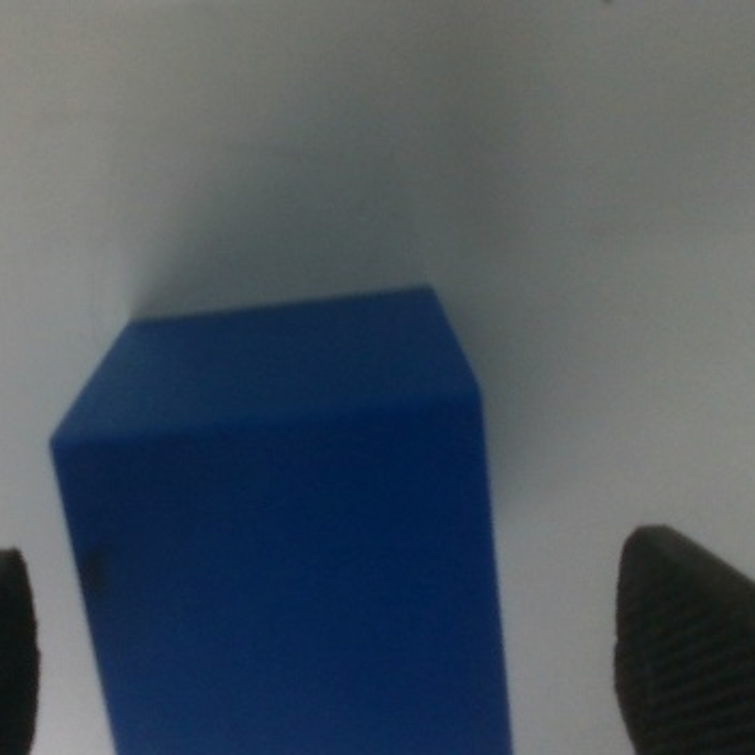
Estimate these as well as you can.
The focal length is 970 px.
To point the jaws dead-on at the blue cube at 284,517, how much should they move horizontally and vertically in the tool frame? Use inches.
Answer: left 0.2 / up 0.4
